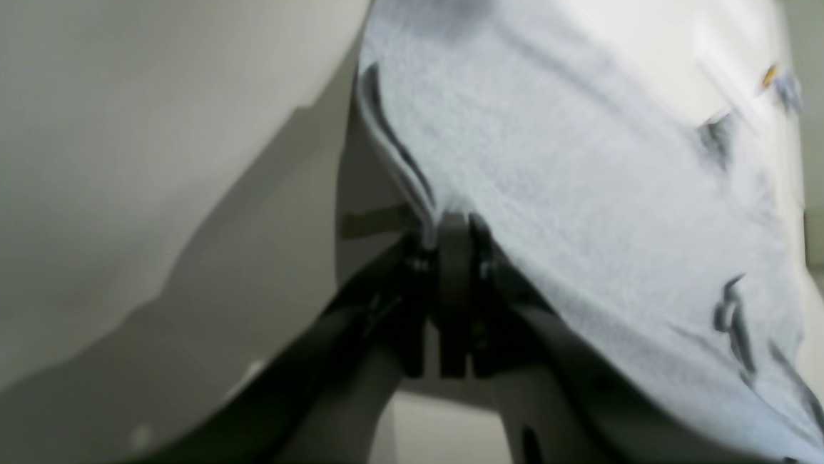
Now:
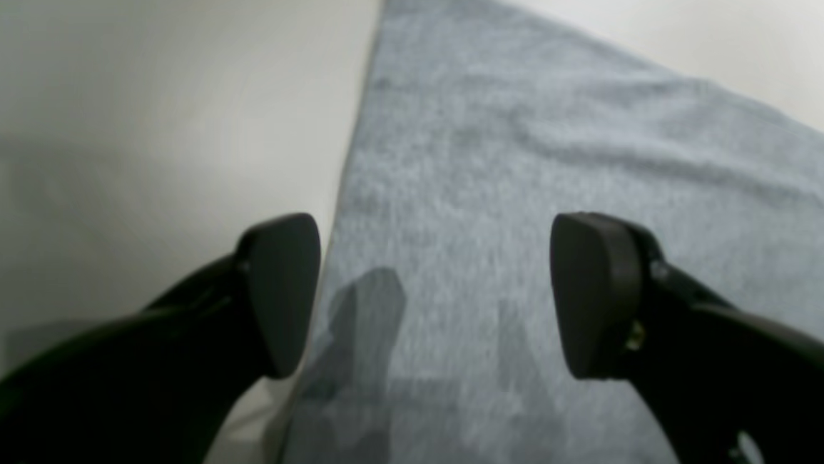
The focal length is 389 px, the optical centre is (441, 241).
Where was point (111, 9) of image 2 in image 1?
out of view
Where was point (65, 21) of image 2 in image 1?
out of view
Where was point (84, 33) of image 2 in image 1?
out of view
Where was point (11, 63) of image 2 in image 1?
out of view
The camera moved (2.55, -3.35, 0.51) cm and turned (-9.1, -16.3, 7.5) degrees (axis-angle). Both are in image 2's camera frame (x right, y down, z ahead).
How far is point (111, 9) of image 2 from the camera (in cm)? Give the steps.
In image 1: out of view, so can't triangulate
Depth: about 17.8 cm
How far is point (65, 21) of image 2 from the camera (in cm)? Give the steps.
In image 1: out of view, so can't triangulate
Depth: about 17.3 cm
